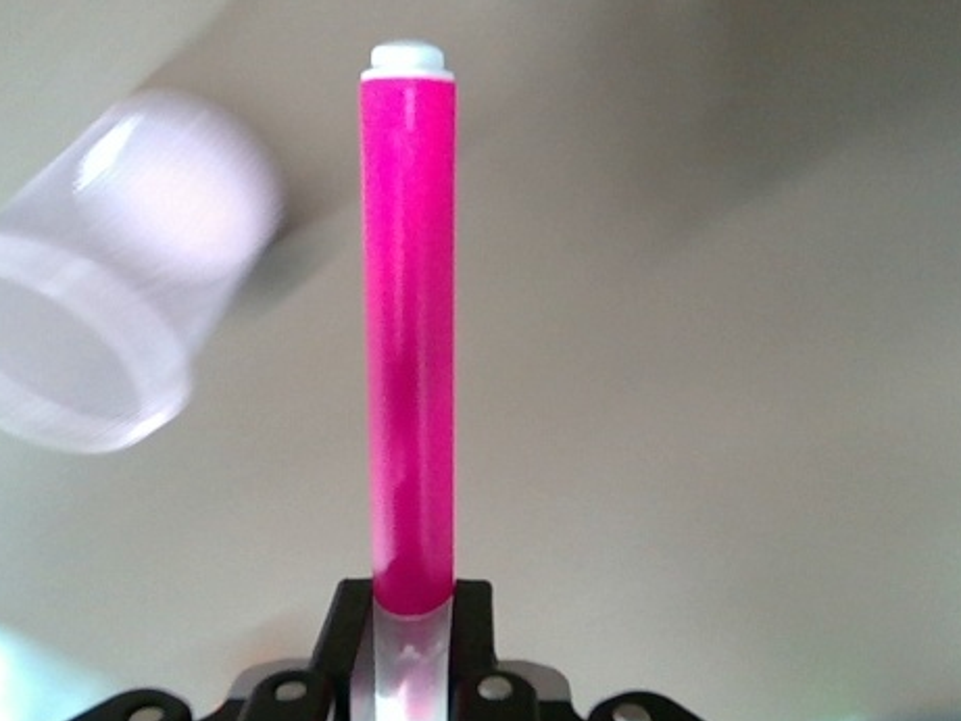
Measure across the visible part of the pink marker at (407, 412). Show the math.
Real size ≈ 1.4 cm
Opposite edges: (370, 412), (453, 412)
Size in the image = 453 − 370 = 83 px
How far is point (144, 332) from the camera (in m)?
0.242
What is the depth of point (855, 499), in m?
0.387
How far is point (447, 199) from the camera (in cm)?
12.3
